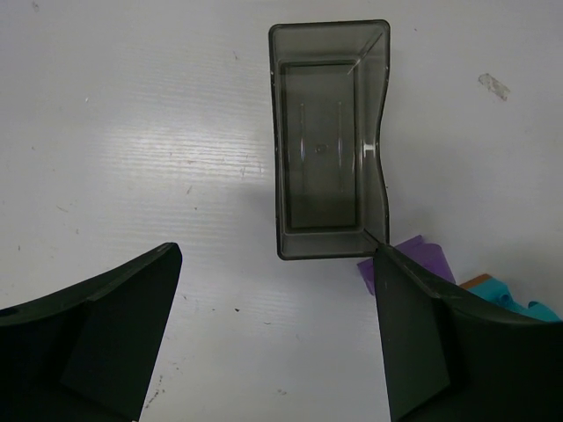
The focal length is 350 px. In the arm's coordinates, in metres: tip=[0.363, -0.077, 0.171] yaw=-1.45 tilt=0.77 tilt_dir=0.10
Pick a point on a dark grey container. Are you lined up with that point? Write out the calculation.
Dark grey container: at (329, 68)
Where the gripper would land if it went straight down: (271, 212)
Offset right in the picture ≈ 0.047 m
Offset up in the picture ≈ 0.123 m
Picture right, in the arm's axes = (cos(yaw), sin(yaw)) = (cos(-1.45), sin(-1.45)) = (0.121, -0.993)
Picture up, in the arm's axes = (-sin(yaw), cos(yaw)) = (0.993, 0.121)
Move = offset right × picture right + offset up × picture up = 0.047 × (0.121, -0.993) + 0.123 × (0.993, 0.121) = (0.128, -0.032) m
Goal = tip + move = (0.363, -0.077) + (0.128, -0.032) = (0.491, -0.109) m
Distance to move = √(0.128² + (-0.032)²) = 0.132 m
Lined up (within 0.02 m)? 0.132 ≥ 0.02, so no
